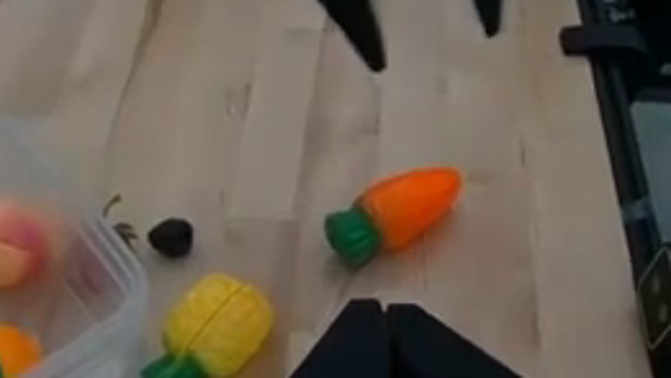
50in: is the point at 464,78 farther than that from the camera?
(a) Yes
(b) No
(b)

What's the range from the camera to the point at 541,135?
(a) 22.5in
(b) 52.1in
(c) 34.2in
(a)

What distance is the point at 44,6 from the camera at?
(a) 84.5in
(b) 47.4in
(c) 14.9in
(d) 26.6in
(d)

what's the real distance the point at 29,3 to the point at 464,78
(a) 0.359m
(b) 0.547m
(a)

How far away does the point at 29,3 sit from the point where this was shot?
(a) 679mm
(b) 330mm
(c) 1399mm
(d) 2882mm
(a)

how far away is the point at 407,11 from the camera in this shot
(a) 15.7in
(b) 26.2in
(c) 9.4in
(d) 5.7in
(b)

